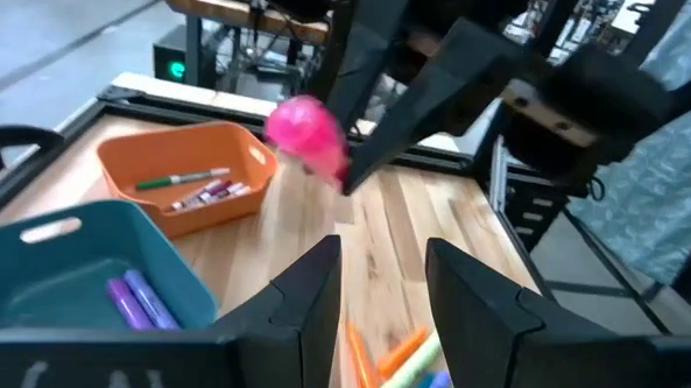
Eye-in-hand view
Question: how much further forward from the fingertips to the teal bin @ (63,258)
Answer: ~24.3cm.

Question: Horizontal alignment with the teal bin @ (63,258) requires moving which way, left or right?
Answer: Left.

